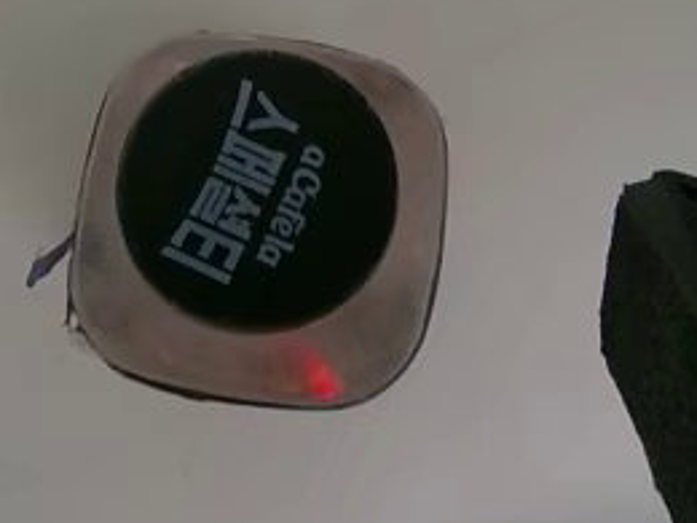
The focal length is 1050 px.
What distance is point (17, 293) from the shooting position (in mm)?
300

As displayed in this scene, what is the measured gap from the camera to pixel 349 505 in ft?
1.00

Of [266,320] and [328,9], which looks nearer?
[266,320]

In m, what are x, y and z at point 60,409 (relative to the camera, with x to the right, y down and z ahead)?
(-0.082, 0.041, 0.300)

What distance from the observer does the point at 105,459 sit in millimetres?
301

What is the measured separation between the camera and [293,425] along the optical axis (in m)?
0.30

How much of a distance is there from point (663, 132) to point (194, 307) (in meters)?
0.21

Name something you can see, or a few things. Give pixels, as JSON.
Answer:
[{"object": "coffee bottle", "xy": [280, 199]}]

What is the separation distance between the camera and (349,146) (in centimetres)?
14.3

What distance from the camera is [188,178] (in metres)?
0.14

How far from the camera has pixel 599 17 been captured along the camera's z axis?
31.5cm

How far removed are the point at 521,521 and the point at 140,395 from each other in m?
0.11

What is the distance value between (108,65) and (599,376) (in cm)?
16.9

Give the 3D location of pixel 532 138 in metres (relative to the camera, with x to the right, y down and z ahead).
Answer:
(0.054, -0.037, 0.312)

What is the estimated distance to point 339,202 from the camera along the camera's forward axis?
0.14 meters

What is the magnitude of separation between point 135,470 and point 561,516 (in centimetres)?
12.1

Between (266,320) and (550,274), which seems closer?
(266,320)
